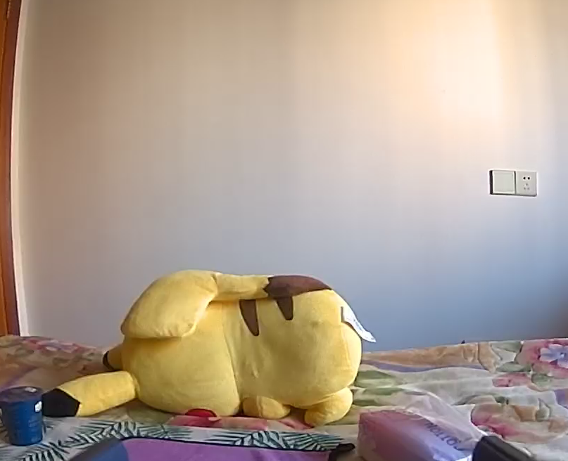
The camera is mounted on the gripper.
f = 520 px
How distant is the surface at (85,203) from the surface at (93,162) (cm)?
15.7 centimetres
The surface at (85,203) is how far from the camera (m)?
1.885 metres
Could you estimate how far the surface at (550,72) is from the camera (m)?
1.604 metres
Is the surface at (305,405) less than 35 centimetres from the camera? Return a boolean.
false
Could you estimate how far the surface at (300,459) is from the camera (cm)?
54.2 centimetres
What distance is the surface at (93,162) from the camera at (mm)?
1877 millimetres
